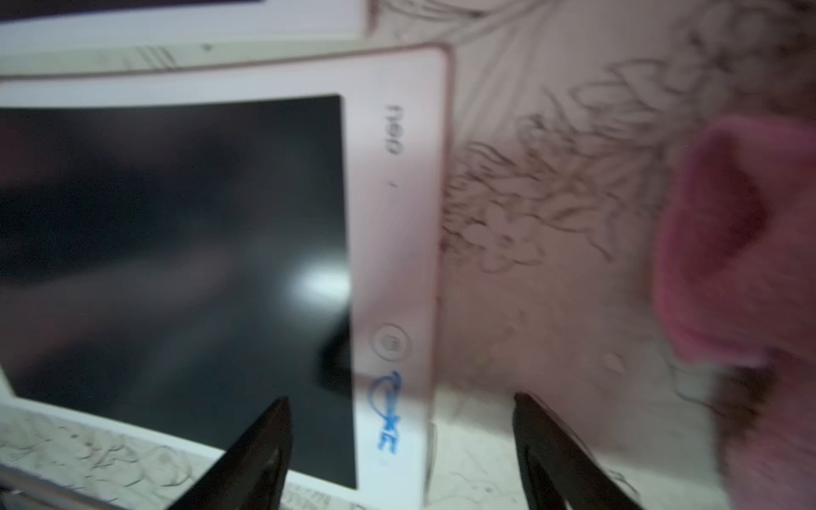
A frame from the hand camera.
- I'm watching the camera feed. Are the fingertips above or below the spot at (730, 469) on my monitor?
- Above
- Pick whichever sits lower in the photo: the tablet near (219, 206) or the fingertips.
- The fingertips
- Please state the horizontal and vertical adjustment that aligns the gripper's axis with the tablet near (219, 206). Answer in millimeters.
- Left 64 mm, up 56 mm
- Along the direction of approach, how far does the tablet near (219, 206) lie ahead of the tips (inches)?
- 1.3 in
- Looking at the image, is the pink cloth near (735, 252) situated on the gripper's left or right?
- Right
